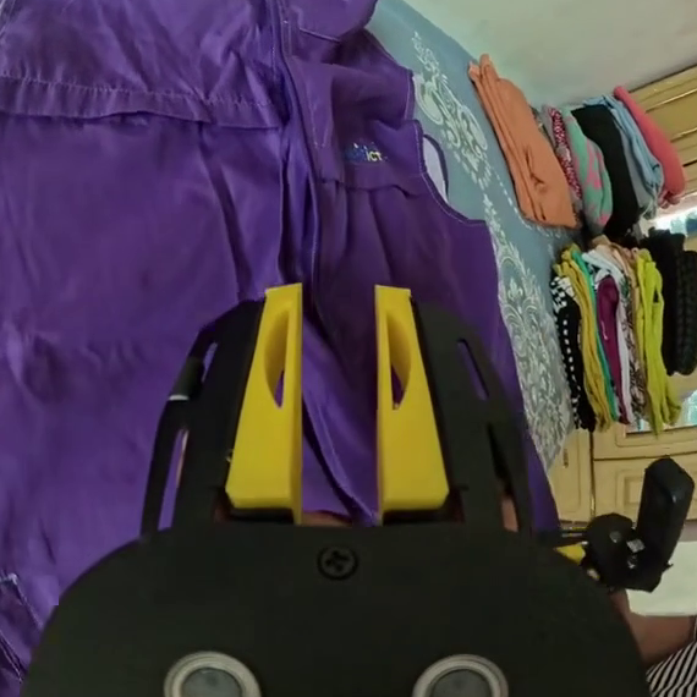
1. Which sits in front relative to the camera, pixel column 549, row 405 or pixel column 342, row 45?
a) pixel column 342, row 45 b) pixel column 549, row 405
a
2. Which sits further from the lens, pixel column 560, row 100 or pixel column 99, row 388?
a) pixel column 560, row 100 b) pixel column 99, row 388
a
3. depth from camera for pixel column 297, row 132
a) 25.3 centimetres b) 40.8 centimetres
a
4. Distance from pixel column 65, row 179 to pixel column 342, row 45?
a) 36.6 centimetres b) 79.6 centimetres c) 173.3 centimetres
a
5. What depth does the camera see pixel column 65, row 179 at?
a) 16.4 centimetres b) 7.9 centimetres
a
